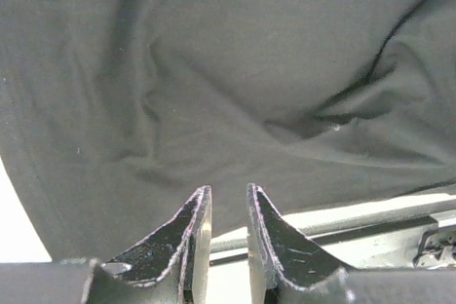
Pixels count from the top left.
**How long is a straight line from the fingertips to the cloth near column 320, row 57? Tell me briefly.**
10.0 inches, roughly.

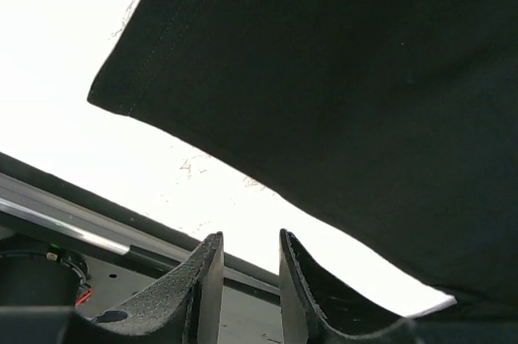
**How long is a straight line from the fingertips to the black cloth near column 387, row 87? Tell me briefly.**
4.6 inches, roughly.

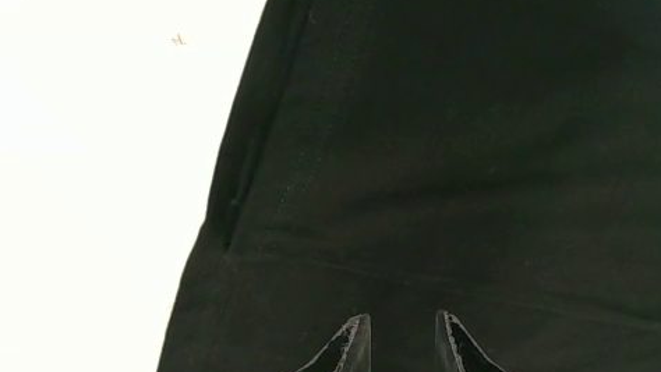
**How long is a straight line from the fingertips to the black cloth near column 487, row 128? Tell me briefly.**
4.5 inches, roughly.

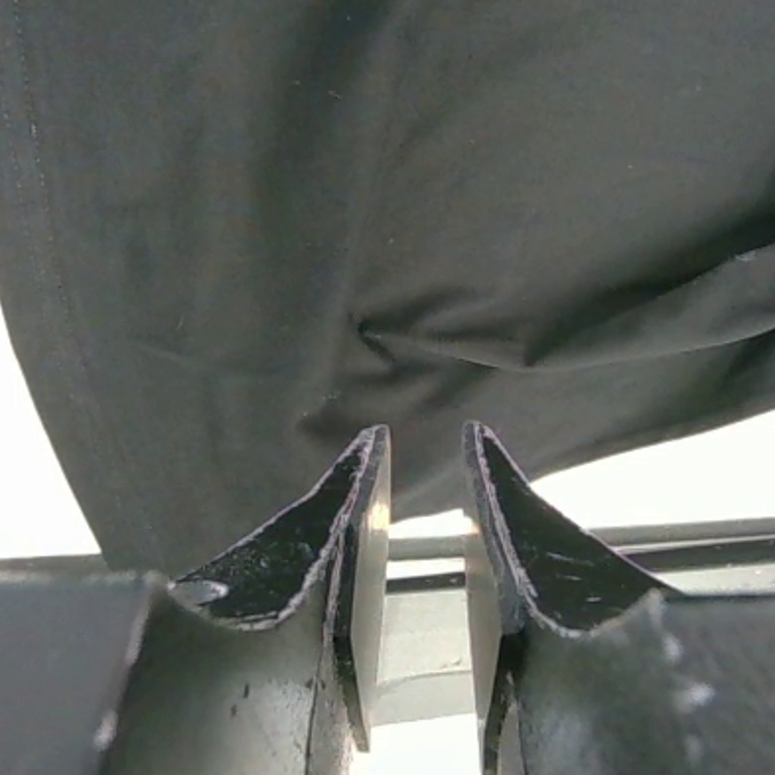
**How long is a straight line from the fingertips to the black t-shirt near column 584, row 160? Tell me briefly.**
6.5 inches, roughly.

